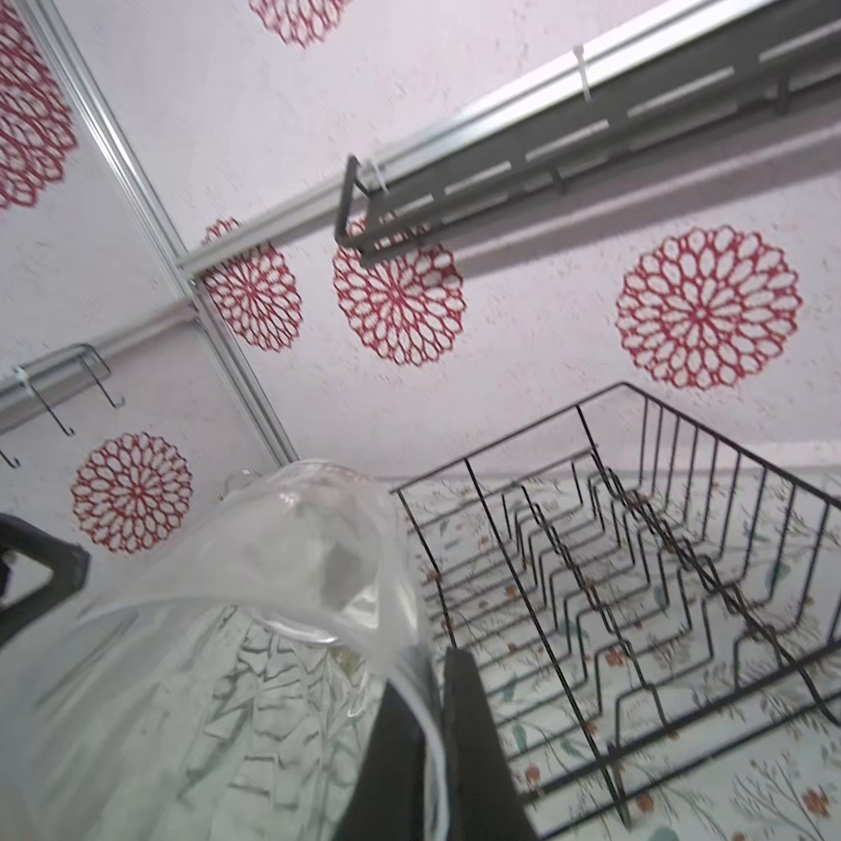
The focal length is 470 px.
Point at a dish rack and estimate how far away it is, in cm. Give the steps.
Position in the image: (666, 597)
Edge pixels: (595, 393), (760, 735)
Size in the image = √((760 − 595)² + (735 − 393)²) = 380 px
True size ≈ 36.4 cm
Distance = focal length × true size ÷ size in the image = 470 × 36.4 ÷ 380 = 45.0 cm
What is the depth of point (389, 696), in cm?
7.9
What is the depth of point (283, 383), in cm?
85.0
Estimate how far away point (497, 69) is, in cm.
47.0
